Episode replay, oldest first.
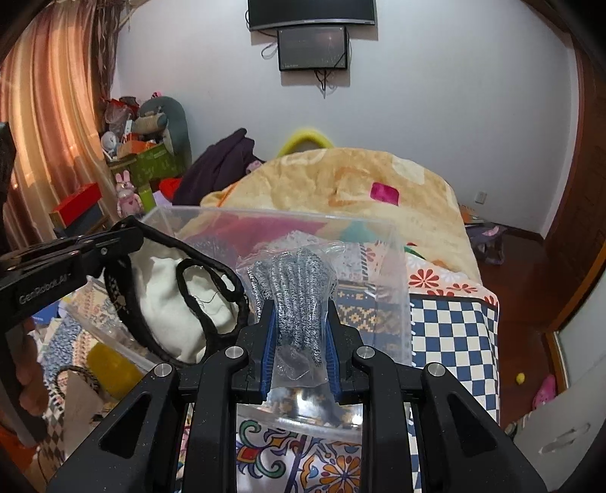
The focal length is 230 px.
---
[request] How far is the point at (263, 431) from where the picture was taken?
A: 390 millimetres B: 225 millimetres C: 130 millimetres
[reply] C: 130 millimetres
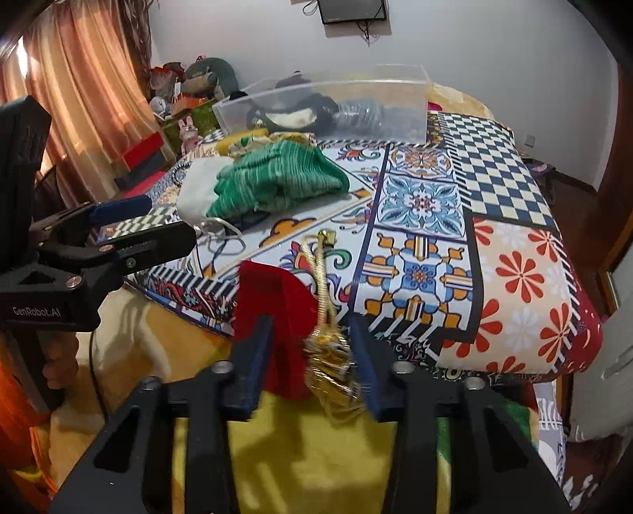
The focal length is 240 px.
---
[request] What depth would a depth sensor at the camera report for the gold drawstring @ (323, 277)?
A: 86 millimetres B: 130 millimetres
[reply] B: 130 millimetres
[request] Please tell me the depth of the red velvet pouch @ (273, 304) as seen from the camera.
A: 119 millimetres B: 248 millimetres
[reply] A: 119 millimetres
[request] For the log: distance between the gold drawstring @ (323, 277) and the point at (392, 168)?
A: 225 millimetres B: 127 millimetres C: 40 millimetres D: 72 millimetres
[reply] B: 127 millimetres
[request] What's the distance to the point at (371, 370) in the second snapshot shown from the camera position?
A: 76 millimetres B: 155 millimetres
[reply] A: 76 millimetres
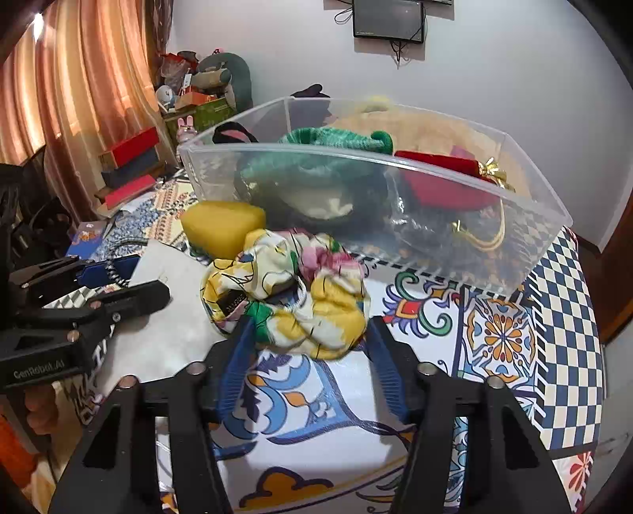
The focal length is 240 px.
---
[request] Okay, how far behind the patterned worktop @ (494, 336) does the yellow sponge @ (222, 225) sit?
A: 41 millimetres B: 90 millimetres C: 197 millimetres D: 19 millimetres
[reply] A: 41 millimetres
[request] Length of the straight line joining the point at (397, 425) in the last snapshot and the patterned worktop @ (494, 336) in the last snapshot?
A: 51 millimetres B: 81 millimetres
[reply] B: 81 millimetres
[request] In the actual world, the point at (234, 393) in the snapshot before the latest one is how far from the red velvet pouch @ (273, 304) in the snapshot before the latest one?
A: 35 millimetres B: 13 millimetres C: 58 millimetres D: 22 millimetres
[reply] C: 58 millimetres
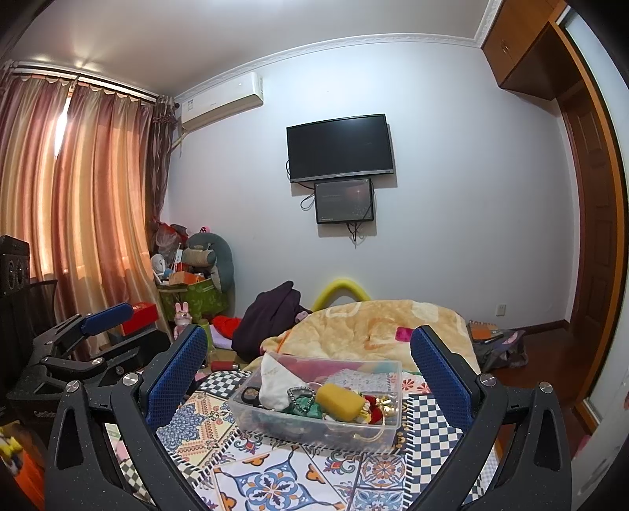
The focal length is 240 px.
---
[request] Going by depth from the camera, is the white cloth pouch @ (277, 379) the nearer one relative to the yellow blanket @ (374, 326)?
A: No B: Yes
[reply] B: Yes
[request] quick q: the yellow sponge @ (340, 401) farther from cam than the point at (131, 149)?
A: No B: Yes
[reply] A: No
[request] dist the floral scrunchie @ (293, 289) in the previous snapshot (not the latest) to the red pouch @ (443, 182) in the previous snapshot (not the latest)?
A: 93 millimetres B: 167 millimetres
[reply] A: 93 millimetres
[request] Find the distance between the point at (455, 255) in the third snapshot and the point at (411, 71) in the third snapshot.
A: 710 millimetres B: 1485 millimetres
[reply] B: 1485 millimetres
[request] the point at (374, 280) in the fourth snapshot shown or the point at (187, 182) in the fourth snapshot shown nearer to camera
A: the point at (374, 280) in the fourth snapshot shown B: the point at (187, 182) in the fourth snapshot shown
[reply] A: the point at (374, 280) in the fourth snapshot shown
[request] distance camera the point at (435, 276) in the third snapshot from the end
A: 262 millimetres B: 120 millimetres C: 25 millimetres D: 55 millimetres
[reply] B: 120 millimetres
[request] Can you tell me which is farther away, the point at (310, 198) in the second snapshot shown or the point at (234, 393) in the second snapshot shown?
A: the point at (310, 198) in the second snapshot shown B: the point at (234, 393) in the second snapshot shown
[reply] A: the point at (310, 198) in the second snapshot shown
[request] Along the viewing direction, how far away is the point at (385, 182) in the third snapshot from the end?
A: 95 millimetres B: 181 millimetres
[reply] B: 181 millimetres
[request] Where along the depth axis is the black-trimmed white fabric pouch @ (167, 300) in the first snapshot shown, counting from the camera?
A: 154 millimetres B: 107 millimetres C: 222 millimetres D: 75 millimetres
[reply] A: 154 millimetres
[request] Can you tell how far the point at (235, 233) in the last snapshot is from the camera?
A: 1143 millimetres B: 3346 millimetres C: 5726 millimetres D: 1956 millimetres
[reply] D: 1956 millimetres
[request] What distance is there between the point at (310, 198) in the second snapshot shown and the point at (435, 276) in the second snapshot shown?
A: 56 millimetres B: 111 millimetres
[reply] B: 111 millimetres
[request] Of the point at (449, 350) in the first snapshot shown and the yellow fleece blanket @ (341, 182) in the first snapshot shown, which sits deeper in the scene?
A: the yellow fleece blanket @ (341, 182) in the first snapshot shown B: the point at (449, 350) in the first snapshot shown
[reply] A: the yellow fleece blanket @ (341, 182) in the first snapshot shown
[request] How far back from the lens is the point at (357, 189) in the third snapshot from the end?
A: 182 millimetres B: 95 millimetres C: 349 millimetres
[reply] A: 182 millimetres
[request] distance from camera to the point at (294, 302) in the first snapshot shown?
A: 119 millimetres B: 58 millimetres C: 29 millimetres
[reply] A: 119 millimetres
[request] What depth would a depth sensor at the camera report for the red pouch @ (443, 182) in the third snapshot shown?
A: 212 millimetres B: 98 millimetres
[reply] B: 98 millimetres
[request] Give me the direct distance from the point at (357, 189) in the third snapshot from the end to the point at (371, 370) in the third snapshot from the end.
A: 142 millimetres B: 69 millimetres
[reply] A: 142 millimetres
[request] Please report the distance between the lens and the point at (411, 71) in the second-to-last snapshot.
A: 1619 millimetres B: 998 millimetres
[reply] B: 998 millimetres
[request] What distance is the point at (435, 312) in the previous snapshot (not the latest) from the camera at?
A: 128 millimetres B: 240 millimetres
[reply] A: 128 millimetres
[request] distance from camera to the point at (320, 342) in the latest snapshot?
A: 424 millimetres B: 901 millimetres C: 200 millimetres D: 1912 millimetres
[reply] B: 901 millimetres
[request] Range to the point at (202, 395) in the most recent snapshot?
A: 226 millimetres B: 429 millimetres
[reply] B: 429 millimetres
